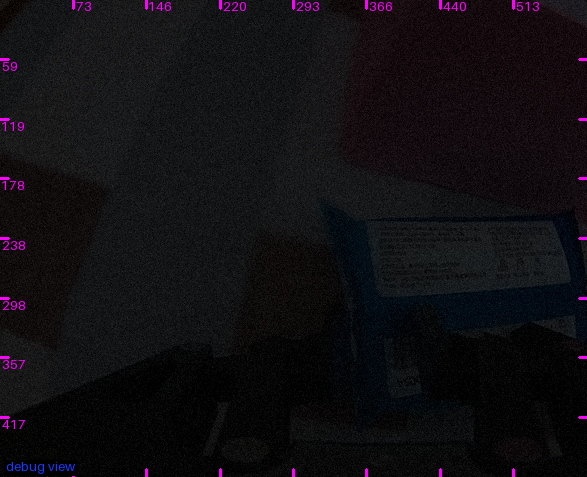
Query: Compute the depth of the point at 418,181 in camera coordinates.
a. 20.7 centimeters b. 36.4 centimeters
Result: a
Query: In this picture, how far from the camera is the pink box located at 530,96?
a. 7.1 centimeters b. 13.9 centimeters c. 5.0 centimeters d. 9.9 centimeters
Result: b
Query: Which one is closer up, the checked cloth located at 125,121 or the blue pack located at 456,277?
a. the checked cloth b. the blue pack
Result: b
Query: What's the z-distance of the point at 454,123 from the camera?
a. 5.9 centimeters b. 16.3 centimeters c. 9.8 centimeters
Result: b
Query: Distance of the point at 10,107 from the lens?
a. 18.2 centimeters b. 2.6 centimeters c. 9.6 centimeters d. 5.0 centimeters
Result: a
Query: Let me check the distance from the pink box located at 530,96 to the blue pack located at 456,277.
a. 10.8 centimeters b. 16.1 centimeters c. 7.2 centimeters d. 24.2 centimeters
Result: c
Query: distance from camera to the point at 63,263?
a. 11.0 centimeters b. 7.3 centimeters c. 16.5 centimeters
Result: c
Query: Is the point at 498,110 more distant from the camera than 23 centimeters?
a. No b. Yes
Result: a
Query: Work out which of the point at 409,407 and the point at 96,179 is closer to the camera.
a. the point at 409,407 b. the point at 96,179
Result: a
